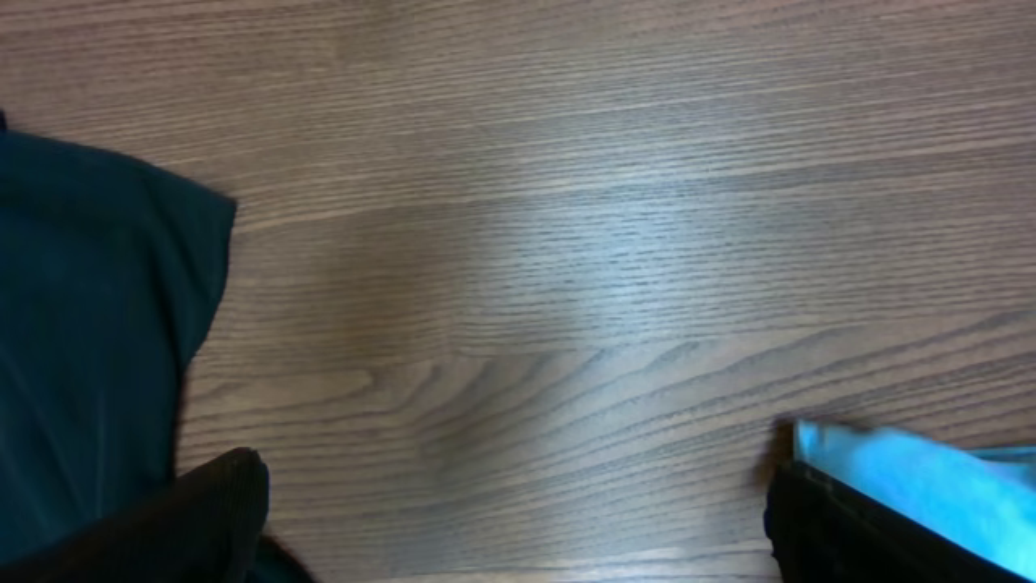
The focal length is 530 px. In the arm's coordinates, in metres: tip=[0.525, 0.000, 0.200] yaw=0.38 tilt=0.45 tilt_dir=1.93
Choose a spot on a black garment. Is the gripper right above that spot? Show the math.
Black garment: pixel (114, 227)
Where the gripper would land: (514, 350)
Gap right in the picture ≈ -0.218 m
Gap up in the picture ≈ 0.067 m
Picture right, in the arm's axes = (cos(yaw), sin(yaw)) = (cos(0.38), sin(0.38)) = (0.929, 0.371)
Picture up, in the arm's axes = (-sin(yaw), cos(yaw)) = (-0.371, 0.929)
Move = gap right × picture right + gap up × picture up = -0.218 × (0.929, 0.371) + 0.067 × (-0.371, 0.929) = (-0.227, -0.019) m
Target = tip + move = (0.525, 0.000) + (-0.227, -0.019) = (0.298, -0.019) m
Length of the move = √((-0.227)² + (-0.019)²) = 0.228 m
Lined up (within 0.02 m)? 0.228 ≥ 0.02, so no
